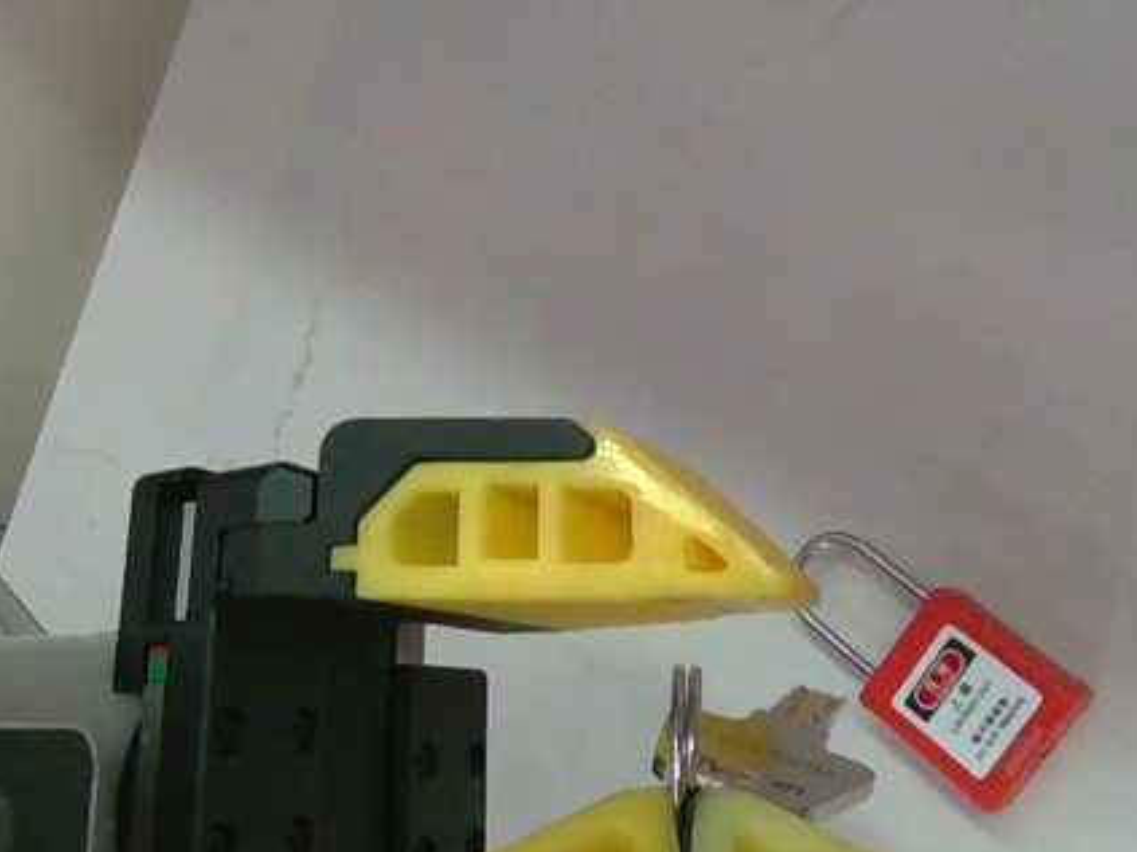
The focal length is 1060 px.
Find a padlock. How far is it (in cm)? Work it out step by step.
Pixel: (963, 686)
Edges: (875, 713), (967, 597)
Size in pixels = √((967 - 875)² + (713 - 597)²) = 148 px
Actual size ≈ 3.9 cm
Depth = focal length × actual size / size in pixels = 1060 × 3.9 / 148 = 27.9 cm
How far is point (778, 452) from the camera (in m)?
0.329
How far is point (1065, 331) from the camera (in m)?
0.286
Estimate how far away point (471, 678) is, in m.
0.199
